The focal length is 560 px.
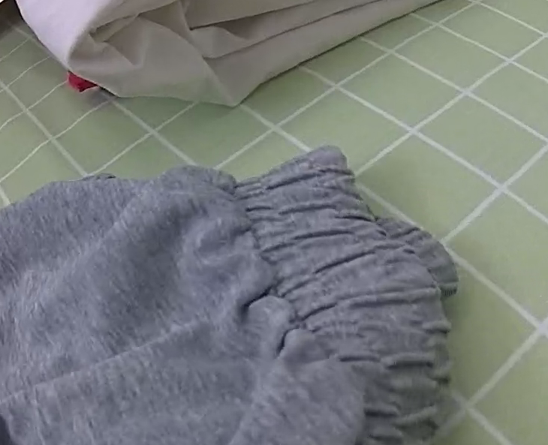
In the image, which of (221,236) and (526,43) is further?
(526,43)

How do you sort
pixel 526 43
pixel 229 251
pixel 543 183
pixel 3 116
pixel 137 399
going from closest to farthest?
pixel 137 399 → pixel 229 251 → pixel 543 183 → pixel 526 43 → pixel 3 116

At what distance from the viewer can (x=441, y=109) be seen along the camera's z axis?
23.7 centimetres

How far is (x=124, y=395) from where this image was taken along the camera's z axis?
0.389 feet

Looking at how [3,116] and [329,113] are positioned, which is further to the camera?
[3,116]

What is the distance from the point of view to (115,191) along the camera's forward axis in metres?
0.174

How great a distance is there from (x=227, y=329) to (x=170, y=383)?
19mm

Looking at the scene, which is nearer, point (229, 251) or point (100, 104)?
point (229, 251)

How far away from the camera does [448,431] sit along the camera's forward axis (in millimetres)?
151

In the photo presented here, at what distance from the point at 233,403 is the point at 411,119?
161 mm

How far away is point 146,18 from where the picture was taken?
216mm

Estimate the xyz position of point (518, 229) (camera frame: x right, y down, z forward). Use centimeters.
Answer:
(8.9, 0.0, 19.1)

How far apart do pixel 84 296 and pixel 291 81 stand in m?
0.162

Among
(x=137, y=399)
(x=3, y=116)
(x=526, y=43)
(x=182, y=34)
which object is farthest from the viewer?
(x=3, y=116)

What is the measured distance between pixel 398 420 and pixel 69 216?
0.390 ft

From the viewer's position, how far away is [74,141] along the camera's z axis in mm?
273

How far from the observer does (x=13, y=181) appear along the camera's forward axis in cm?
26.5

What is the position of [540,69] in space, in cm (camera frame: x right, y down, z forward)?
(12.9, -8.0, 24.6)

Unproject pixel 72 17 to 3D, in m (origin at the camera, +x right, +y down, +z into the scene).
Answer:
(-0.072, -0.078, 0.187)

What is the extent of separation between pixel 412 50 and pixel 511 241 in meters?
0.122

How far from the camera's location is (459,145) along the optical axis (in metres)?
0.221

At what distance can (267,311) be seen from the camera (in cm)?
13.2

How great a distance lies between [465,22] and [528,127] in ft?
0.285
